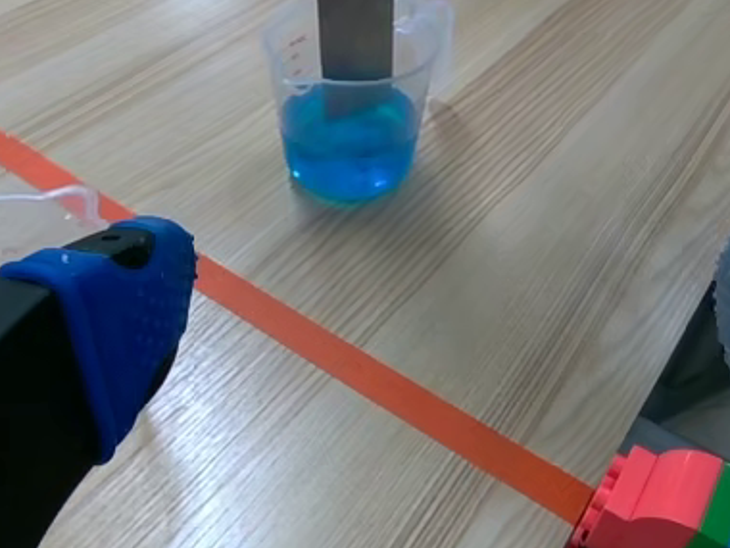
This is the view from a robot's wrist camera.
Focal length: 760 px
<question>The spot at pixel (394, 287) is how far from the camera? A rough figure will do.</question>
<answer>~15 inches</answer>
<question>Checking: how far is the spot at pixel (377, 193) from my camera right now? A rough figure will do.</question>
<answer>~17 inches</answer>
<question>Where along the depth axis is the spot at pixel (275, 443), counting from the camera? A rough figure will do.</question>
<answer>~13 inches</answer>
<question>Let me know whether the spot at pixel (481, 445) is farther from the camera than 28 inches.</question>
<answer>Nope</answer>
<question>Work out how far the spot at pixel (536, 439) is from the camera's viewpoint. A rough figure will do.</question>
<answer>~13 inches</answer>
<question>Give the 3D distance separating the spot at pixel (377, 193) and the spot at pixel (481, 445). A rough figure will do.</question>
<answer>~6 inches</answer>
